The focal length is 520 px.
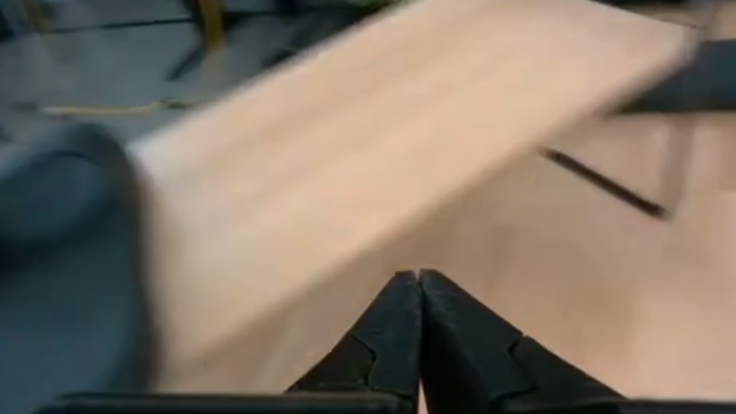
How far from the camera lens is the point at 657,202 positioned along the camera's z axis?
0.420 meters

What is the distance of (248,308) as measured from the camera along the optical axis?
226 mm

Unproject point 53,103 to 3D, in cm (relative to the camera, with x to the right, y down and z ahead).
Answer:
(-189.9, -62.1, 304.7)

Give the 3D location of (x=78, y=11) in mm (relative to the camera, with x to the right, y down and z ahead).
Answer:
(-2447, -1647, 4277)

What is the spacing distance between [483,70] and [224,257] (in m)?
0.189

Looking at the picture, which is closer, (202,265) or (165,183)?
(202,265)

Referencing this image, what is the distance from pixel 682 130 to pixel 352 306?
0.344m

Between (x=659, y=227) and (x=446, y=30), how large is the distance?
0.224 metres

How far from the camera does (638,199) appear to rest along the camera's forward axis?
0.425 m

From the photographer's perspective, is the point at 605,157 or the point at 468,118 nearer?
the point at 468,118

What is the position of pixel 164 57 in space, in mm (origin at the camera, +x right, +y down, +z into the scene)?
(-1252, -914, 3126)

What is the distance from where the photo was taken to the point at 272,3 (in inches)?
123.62

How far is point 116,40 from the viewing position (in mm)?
3562

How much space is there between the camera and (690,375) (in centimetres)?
30.6

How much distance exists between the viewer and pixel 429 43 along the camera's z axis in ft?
1.175

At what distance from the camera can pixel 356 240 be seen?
0.785 ft

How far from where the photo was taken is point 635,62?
0.934 feet

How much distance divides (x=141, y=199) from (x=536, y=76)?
24.1cm

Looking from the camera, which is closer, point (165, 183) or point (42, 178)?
point (42, 178)

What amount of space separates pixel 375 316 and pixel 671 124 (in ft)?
1.647

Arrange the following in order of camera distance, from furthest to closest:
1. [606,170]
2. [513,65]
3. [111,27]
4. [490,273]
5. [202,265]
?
[111,27]
[606,170]
[490,273]
[513,65]
[202,265]

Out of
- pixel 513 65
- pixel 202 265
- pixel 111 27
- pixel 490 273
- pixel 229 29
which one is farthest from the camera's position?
pixel 111 27

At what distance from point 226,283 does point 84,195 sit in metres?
0.091
